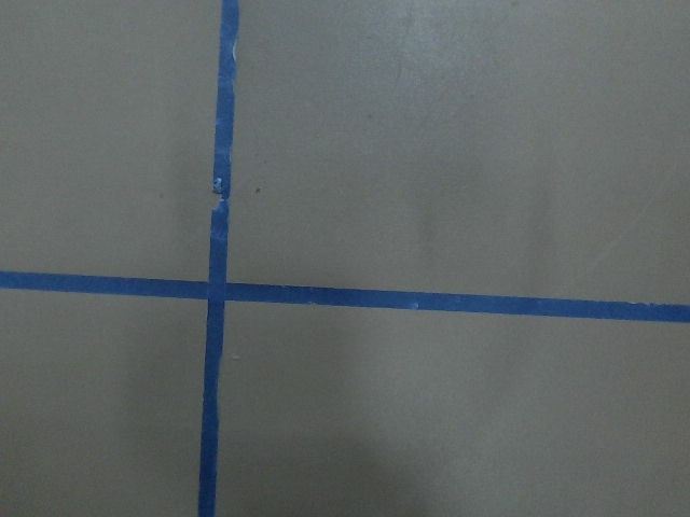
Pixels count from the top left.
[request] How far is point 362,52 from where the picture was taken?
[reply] 0.276 m.
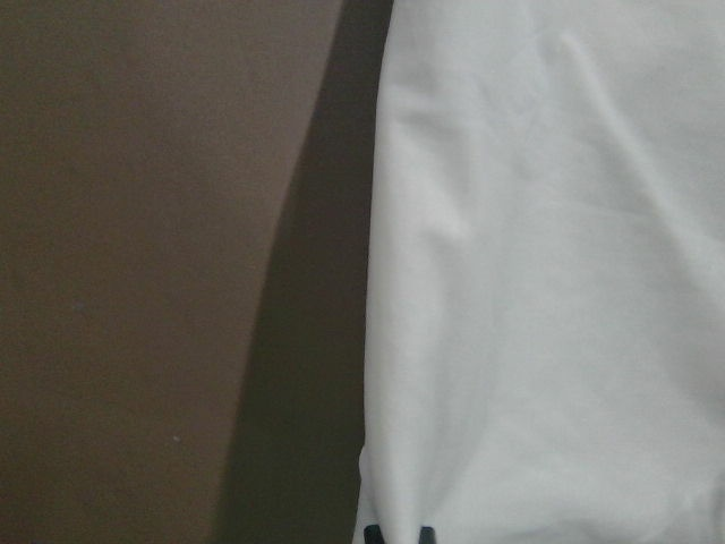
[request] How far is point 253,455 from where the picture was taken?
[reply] 0.190 m.
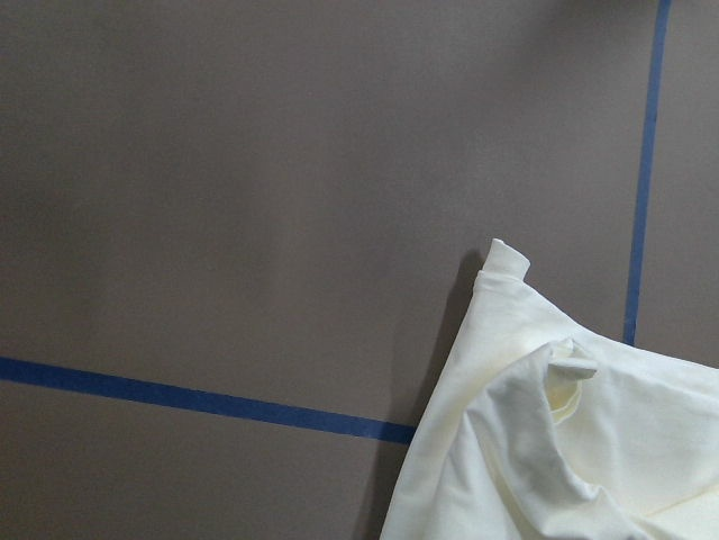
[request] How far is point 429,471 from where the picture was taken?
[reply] 0.277 m.
